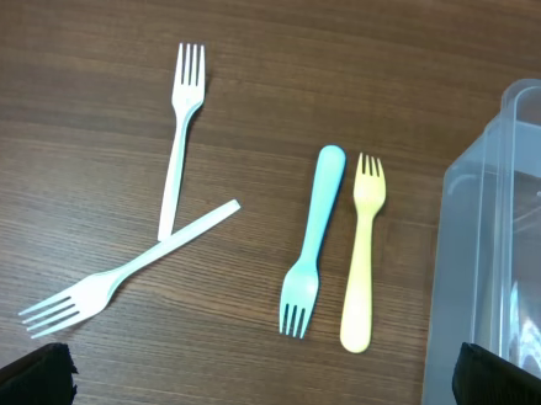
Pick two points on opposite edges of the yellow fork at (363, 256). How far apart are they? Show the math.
Actual span ≈ 15.8 cm
Endpoints: (354, 352), (373, 157)
Apparent span = √((373 − 354)² + (352 − 157)²) = 196 px
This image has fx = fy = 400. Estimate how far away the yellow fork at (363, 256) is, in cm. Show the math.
Distance = focal length × actual span ÷ apparent span = 400 × 15.8 ÷ 196 = 32.2 cm
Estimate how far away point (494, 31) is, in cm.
39.8
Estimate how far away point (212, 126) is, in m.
0.337
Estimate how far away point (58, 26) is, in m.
0.359
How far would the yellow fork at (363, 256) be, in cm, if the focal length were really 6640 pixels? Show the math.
Distance = focal length × actual span ÷ apparent span = 6640 × 15.8 ÷ 196 = 535.3 cm
